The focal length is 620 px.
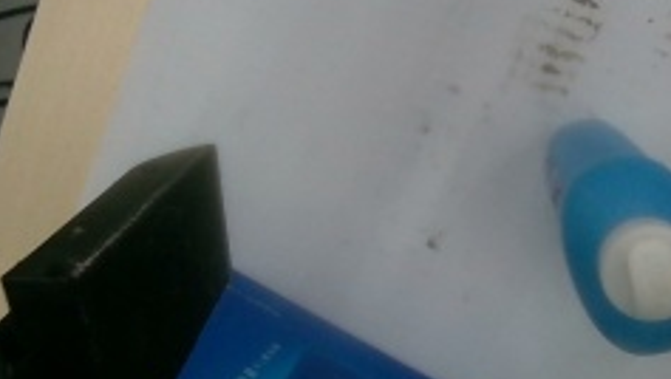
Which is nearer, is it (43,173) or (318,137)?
(318,137)

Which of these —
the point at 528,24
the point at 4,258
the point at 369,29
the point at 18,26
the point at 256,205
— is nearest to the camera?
the point at 528,24

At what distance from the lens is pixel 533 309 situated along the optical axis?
0.39 m

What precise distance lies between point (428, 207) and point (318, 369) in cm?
12.1

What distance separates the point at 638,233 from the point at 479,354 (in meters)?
0.24

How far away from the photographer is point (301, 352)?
0.39 meters

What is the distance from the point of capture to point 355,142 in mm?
406

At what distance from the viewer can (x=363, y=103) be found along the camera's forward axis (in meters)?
0.40

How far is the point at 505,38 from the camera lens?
0.36 m

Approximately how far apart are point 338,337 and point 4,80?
1216mm

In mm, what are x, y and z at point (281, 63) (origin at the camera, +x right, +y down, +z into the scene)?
(-34, -84, 410)

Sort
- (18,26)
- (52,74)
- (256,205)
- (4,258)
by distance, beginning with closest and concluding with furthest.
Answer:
1. (256,205)
2. (52,74)
3. (4,258)
4. (18,26)

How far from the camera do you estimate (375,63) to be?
0.39 meters

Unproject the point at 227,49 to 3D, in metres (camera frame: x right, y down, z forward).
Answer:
(-0.071, -0.094, 0.420)

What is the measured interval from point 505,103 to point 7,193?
37.8 cm

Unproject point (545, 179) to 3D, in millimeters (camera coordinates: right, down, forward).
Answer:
(132, -6, 374)

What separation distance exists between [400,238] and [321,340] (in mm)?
83

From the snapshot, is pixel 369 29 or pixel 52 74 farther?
pixel 52 74

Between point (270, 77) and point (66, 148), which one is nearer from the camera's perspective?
point (270, 77)

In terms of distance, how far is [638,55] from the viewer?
34.4 cm

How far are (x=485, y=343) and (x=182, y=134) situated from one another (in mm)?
251

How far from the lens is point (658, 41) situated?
33.9cm

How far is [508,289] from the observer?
1.293 feet
